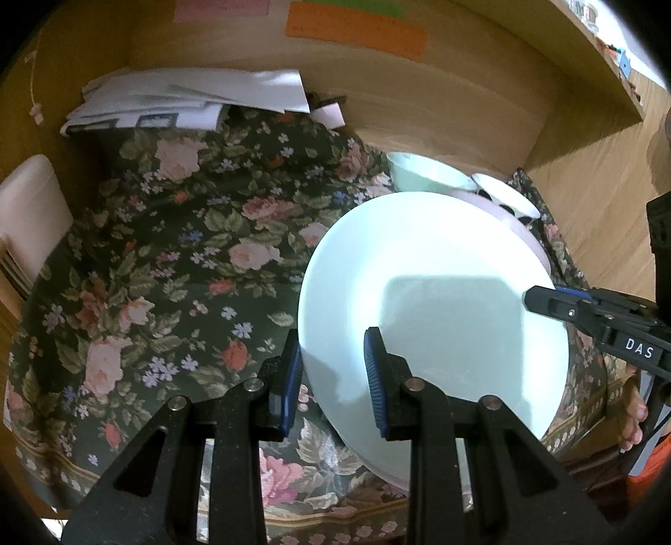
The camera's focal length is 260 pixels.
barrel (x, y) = not in view
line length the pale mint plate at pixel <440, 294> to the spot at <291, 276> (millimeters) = 129
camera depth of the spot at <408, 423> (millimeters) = 63
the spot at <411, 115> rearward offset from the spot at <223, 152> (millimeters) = 118
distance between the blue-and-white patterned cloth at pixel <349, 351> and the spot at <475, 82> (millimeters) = no blue-and-white patterned cloth in this image
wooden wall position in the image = <440, 96>
